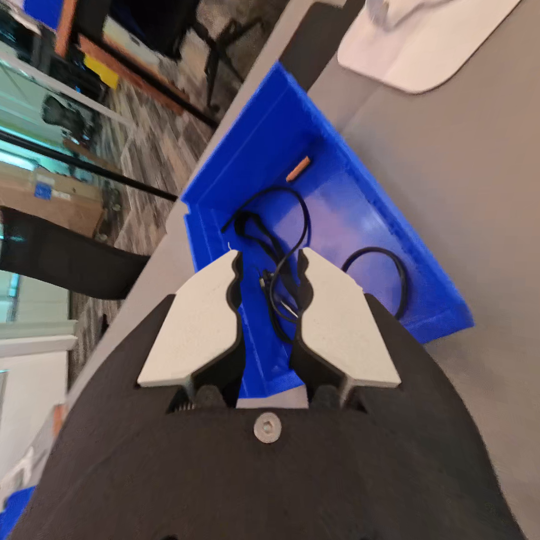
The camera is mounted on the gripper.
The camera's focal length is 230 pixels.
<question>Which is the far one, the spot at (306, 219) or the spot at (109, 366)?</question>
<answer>The spot at (306, 219), by depth.</answer>
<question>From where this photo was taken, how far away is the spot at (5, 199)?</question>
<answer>Somewhere near 8.2 ft.</answer>
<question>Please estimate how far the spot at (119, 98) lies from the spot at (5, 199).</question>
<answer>About 9.7 ft.</answer>
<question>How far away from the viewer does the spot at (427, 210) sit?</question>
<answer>0.7 ft, roughly.</answer>
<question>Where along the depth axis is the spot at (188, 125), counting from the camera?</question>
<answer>I'd say 7.1 ft.</answer>
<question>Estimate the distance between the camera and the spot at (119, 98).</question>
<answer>I'd say 13.8 ft.</answer>
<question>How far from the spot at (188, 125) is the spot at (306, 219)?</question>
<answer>Just about 7.9 ft.</answer>
